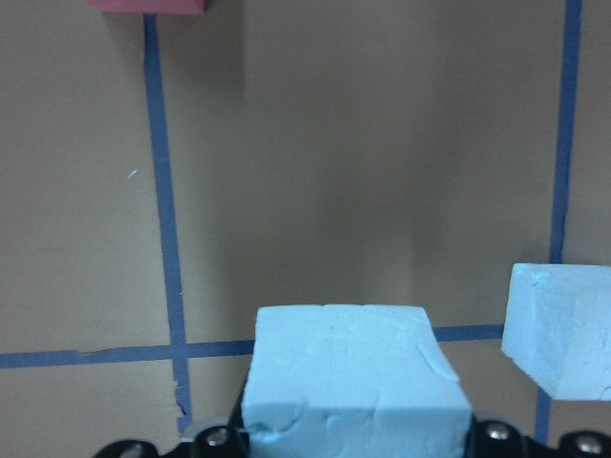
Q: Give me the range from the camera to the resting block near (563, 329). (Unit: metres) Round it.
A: I'd estimate 0.23 metres.
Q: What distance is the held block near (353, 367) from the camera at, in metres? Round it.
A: 0.13 metres.
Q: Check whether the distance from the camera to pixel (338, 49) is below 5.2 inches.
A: no
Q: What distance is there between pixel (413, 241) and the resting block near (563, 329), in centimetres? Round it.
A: It comes to 9 centimetres.
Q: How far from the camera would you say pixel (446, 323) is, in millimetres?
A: About 286 millimetres.
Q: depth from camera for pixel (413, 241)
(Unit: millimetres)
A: I'd estimate 276 millimetres.
